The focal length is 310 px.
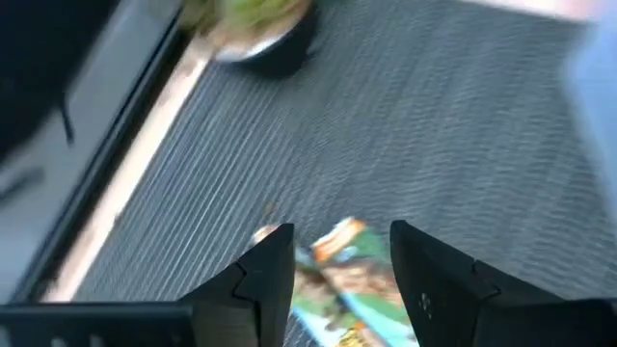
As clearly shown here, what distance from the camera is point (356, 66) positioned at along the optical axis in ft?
0.823

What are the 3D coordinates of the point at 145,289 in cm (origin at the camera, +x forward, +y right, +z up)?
(26.4, -14.2, -9.7)

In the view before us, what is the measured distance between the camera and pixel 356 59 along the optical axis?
25.2cm

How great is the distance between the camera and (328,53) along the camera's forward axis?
26.2 cm

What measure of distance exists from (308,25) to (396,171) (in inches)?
4.67

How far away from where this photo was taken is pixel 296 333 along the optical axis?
0.710ft

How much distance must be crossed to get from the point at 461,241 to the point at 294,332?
0.420 feet

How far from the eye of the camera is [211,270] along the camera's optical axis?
24.9 centimetres

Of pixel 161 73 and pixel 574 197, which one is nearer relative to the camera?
pixel 574 197

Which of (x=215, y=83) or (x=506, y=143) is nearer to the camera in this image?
(x=506, y=143)

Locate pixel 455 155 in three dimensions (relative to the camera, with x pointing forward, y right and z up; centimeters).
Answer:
(21.1, 9.8, 1.4)

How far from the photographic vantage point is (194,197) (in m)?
0.271

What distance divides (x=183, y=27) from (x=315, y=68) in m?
0.156

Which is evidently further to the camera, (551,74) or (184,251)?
(184,251)

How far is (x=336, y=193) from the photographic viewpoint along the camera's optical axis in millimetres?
232

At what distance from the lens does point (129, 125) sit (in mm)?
310
